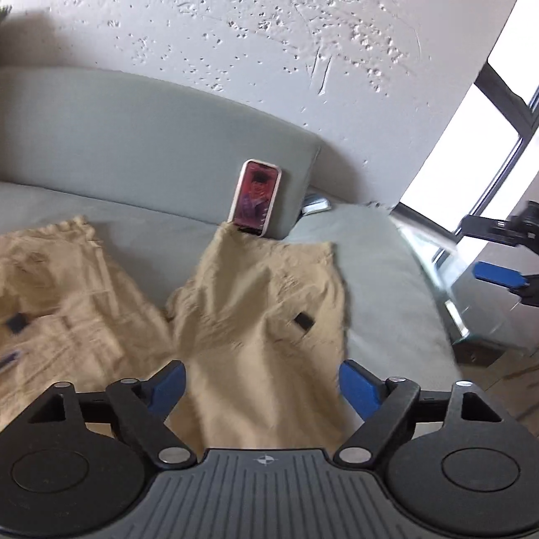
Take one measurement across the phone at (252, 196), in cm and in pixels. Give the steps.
Physical size ~ 8.6 cm
Edge pixels: (235, 191), (273, 202)
Size in pixels = sqrt((273 - 235)**2 + (202 - 191)**2) = 40 px
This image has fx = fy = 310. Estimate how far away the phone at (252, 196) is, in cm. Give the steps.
Distance = focal length * physical size / size in pixels = 310 * 8.6 / 40 = 66.7 cm
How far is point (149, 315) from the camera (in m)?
0.379
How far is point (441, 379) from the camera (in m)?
0.448
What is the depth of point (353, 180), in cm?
83.7
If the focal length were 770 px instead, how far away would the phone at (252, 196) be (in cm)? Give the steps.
Distance = focal length * physical size / size in pixels = 770 * 8.6 / 40 = 165.6 cm
